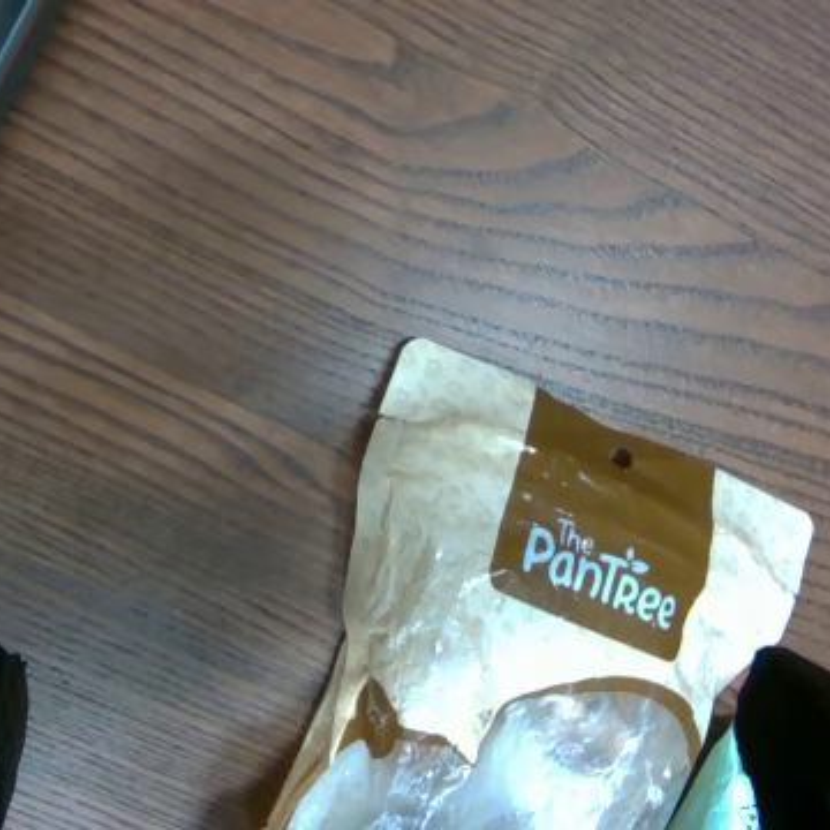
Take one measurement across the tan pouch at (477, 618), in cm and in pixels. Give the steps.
Physical span ≈ 12.5 cm
Edge pixels: (345, 583), (724, 684)
Span in the image = √((724 - 345)² + (684 - 583)²) = 392 px
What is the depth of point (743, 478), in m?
0.25
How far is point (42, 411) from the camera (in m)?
0.23
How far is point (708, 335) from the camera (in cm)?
24.5
